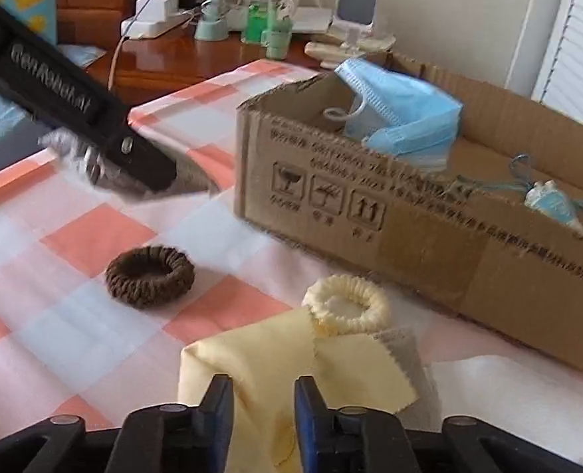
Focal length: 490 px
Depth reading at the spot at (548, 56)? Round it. 92 centimetres.
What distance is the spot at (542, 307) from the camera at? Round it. 24 centimetres.
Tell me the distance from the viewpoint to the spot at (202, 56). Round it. 76 centimetres.
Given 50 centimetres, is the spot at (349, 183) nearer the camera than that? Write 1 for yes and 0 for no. 1
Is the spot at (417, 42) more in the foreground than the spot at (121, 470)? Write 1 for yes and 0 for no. 0
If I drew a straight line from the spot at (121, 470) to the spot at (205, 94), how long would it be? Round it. 46 centimetres.
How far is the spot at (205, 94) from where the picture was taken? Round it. 48 centimetres.
